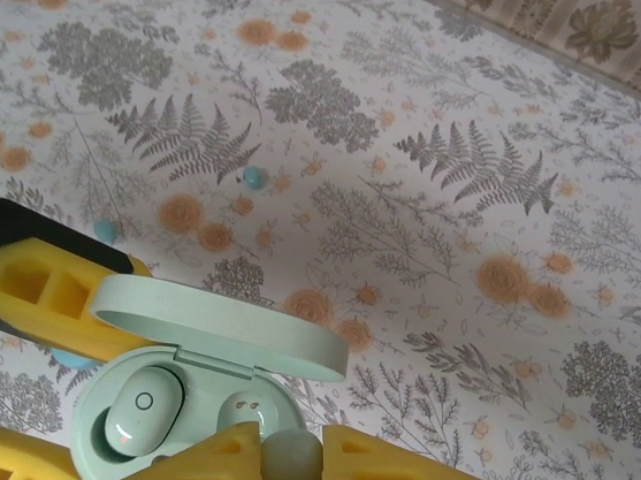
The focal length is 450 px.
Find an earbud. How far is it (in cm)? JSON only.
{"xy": [145, 409], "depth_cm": 10.4}
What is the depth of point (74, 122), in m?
0.45
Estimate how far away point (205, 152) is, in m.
0.44
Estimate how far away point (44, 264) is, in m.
0.11
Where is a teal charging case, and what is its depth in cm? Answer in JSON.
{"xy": [271, 344], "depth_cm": 8.7}
